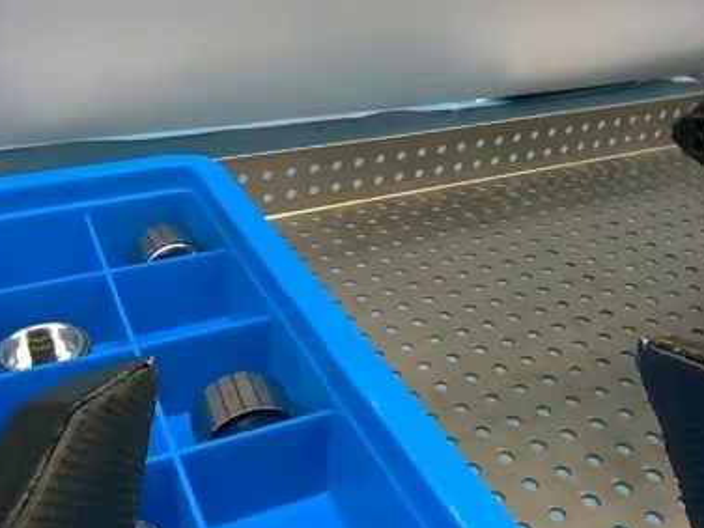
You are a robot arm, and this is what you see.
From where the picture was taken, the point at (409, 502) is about 19.7 centimeters away.
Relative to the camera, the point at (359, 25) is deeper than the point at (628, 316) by 16.6 centimeters.
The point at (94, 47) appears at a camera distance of 47.5 centimeters.
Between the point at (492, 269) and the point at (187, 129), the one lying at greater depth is the point at (187, 129).
